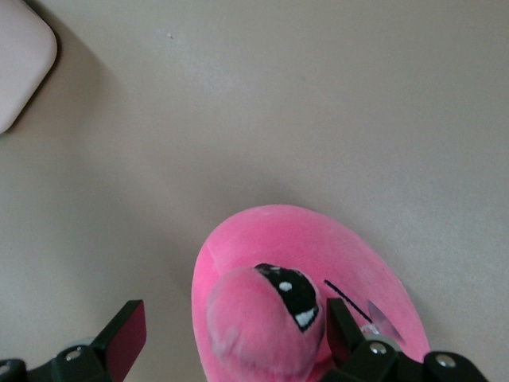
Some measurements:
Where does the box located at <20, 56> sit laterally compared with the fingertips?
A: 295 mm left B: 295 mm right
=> A
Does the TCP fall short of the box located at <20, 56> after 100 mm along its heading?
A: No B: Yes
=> B
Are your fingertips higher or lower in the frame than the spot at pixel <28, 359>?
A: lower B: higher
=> B
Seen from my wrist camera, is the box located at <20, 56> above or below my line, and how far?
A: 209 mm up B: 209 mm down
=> A
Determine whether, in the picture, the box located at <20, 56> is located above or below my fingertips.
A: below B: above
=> B
